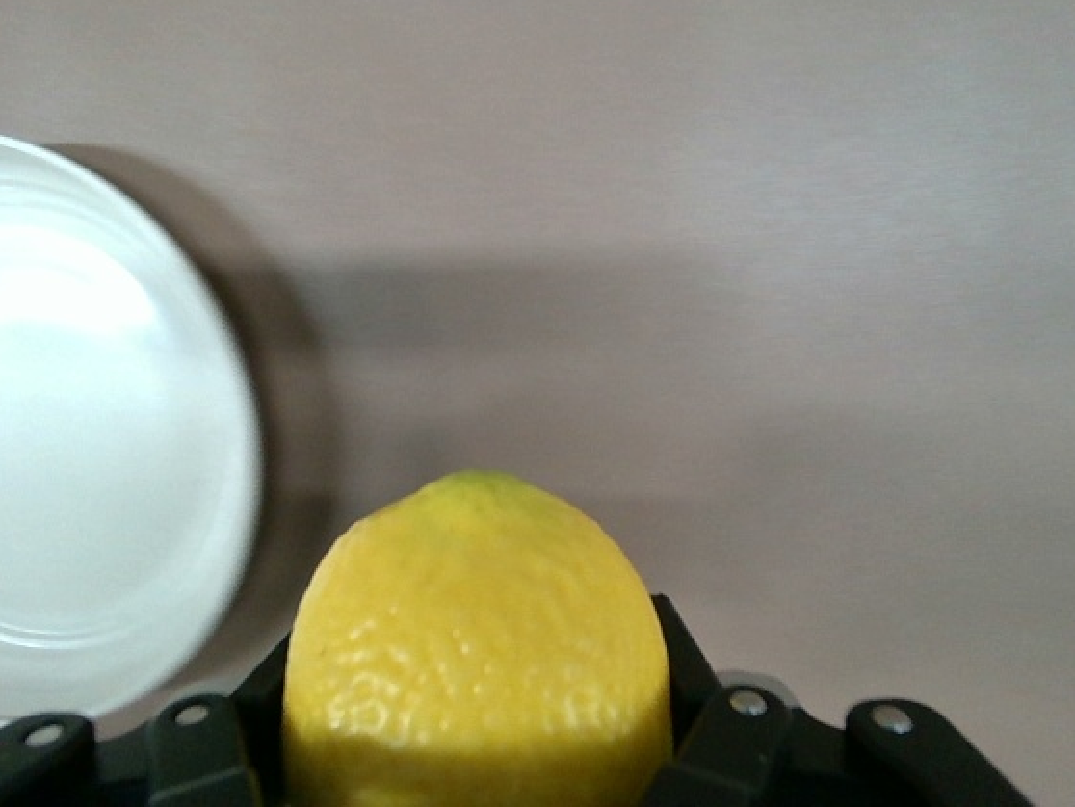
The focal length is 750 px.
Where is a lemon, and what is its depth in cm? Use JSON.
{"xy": [474, 663], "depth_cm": 11.1}
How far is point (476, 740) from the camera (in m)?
0.11
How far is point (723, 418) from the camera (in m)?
0.23
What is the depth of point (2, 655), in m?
0.27
